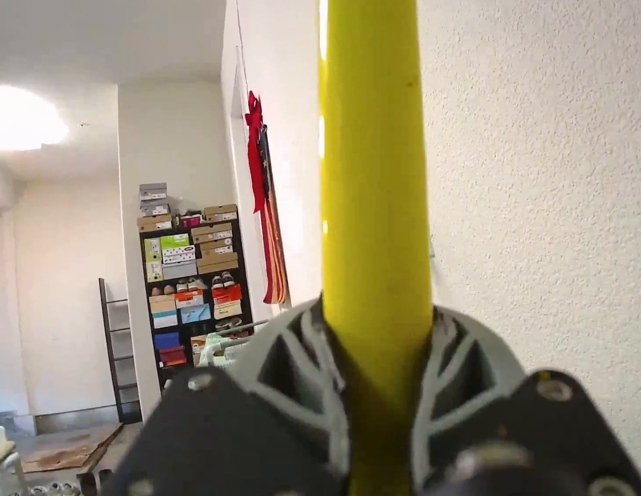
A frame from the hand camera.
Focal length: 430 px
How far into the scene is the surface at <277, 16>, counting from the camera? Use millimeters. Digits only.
1349
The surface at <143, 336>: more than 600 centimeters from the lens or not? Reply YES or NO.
NO
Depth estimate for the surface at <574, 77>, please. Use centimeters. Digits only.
30.5
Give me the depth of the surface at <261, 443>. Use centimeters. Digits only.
7.1
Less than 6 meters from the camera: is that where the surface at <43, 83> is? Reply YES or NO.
YES
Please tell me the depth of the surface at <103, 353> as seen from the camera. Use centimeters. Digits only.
546.5
